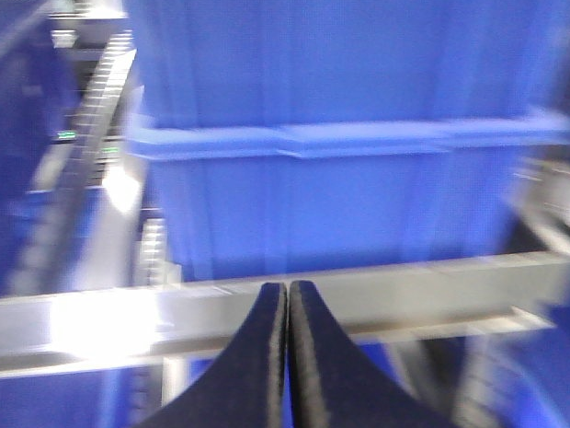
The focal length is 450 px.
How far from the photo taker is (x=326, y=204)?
16.36 inches

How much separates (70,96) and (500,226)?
27.10 inches

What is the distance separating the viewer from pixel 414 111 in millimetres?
376

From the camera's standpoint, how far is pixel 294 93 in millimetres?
357

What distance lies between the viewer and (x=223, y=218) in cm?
41.4

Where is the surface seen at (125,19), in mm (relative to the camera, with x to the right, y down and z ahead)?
(-113, -137, 321)

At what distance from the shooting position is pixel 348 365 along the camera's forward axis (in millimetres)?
79

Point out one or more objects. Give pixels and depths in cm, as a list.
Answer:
- metal rail (405,291): 47.3 cm

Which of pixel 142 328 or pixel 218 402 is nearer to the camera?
pixel 218 402

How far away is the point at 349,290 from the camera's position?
467 millimetres

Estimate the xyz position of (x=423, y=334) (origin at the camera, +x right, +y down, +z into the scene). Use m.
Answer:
(0.150, 0.130, 0.498)

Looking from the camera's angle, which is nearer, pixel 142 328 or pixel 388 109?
pixel 388 109

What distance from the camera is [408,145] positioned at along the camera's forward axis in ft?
1.203

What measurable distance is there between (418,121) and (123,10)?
0.787 ft

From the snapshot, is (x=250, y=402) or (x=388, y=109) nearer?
(x=250, y=402)

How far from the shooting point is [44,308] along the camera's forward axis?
1.447 feet

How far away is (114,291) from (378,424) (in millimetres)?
399

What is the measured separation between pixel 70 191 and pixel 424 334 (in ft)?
1.402
